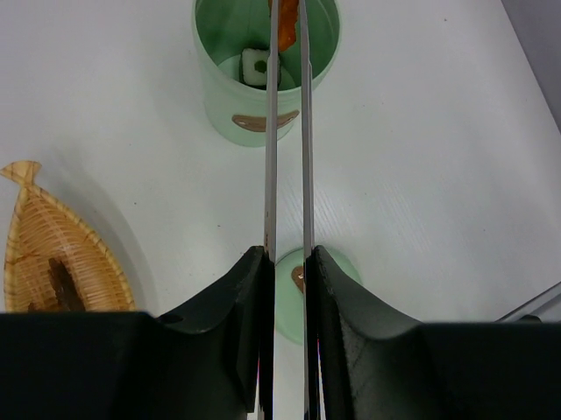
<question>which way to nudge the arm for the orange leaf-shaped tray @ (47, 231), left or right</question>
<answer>left</answer>
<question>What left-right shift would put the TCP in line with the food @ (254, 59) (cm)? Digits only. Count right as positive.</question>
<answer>-3.2</answer>
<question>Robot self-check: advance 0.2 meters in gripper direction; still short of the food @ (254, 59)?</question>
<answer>Yes</answer>
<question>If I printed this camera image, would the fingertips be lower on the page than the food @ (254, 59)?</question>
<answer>Yes</answer>
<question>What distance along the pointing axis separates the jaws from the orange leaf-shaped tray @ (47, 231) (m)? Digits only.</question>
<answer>0.107</answer>
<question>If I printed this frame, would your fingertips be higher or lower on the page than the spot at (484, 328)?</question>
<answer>Higher</answer>
